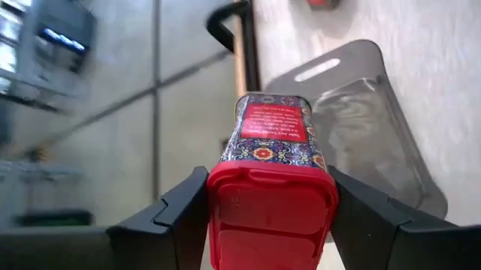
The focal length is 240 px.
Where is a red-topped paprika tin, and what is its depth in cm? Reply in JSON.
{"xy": [273, 193], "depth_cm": 8.2}
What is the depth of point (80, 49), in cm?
312.2
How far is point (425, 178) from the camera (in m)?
0.272
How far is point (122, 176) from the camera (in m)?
2.138
